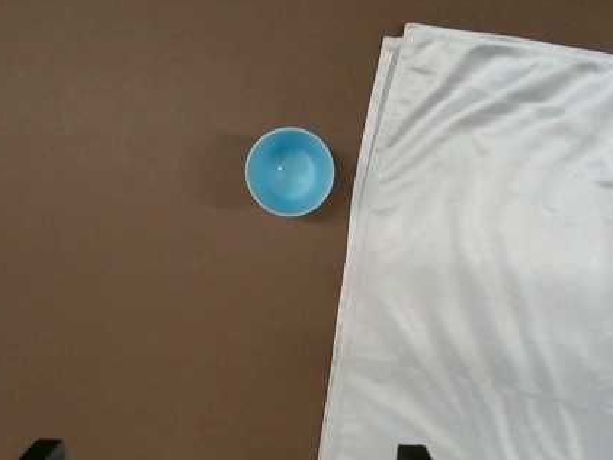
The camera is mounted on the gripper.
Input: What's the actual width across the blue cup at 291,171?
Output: ~3.3 in
